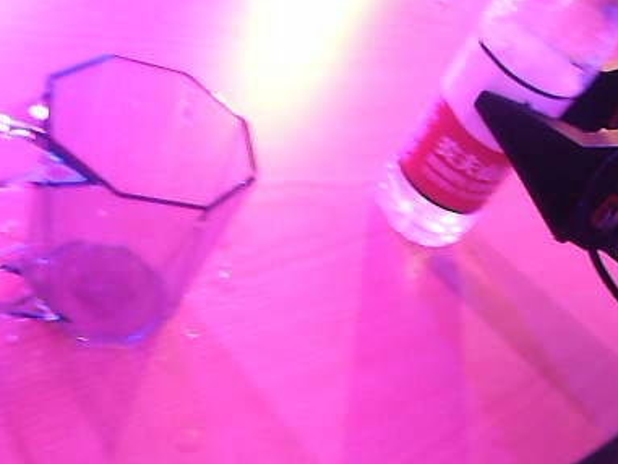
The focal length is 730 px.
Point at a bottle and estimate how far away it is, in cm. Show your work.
Position in the image: (560, 15)
Opposite edges: (483, 13), (581, 91)
Span in pixels = sqrt((581 - 483)^2 + (91 - 13)^2) = 125 px
True span: about 6.7 cm
Depth = focal length * true span / span in pixels = 730 * 6.7 / 125 = 39.1 cm
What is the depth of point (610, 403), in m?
0.452
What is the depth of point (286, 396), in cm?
35.3
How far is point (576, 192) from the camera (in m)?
0.389
